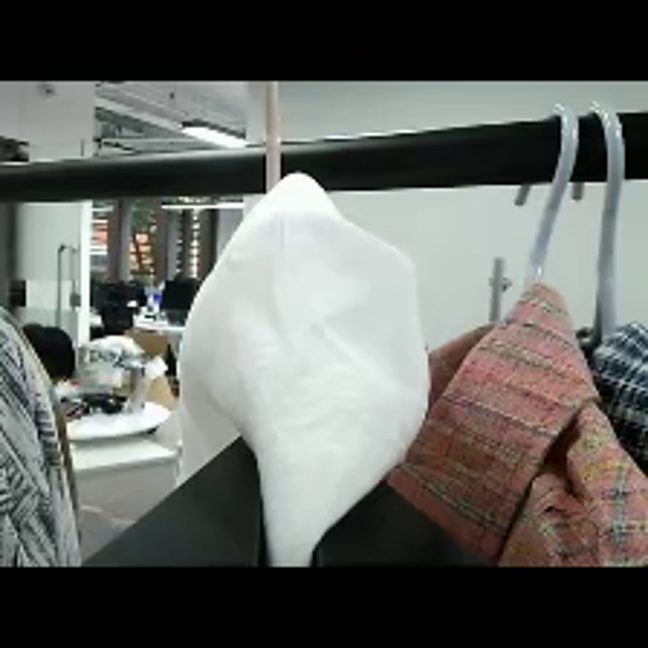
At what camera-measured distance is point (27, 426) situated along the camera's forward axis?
0.771 metres

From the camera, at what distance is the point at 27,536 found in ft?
2.273

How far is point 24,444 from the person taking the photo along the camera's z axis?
755 mm

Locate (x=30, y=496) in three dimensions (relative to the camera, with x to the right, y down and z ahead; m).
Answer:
(-0.274, 0.149, 0.724)

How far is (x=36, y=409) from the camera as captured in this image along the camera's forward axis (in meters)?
0.797

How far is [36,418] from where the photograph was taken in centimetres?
79.1

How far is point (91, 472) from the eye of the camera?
2.555 m

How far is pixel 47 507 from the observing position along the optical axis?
73.8 cm

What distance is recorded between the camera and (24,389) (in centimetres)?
79.7

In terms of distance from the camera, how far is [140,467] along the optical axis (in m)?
2.714
